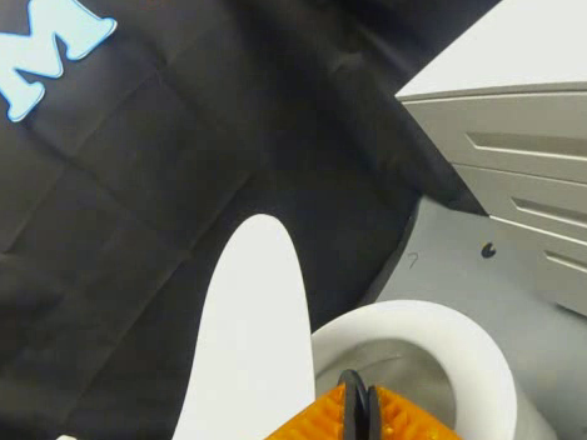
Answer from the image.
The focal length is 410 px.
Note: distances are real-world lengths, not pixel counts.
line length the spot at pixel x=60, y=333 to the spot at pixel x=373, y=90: 1142 millimetres.
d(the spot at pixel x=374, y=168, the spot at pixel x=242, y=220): 462 millimetres.
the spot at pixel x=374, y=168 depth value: 1238 millimetres.
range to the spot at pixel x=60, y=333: 888 millimetres.
